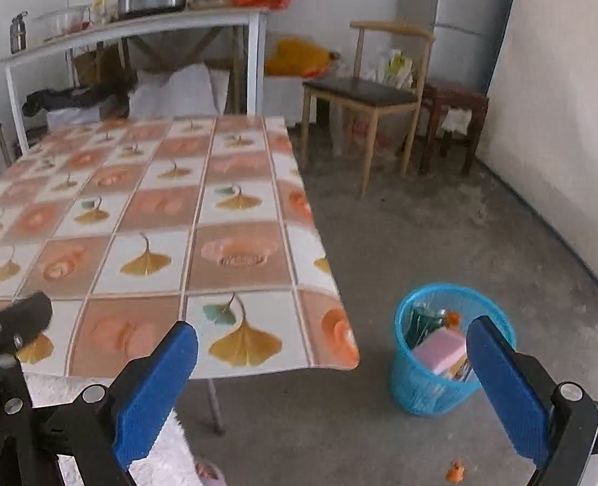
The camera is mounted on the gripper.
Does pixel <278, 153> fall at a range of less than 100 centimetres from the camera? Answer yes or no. Yes.
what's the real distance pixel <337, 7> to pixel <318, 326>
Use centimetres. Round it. About 241 centimetres.
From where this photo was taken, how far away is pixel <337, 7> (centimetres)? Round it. About 193 centimetres.
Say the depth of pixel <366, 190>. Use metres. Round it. About 1.39 metres.
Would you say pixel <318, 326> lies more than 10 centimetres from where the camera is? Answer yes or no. Yes.
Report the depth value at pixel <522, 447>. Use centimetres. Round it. About 6 centimetres.
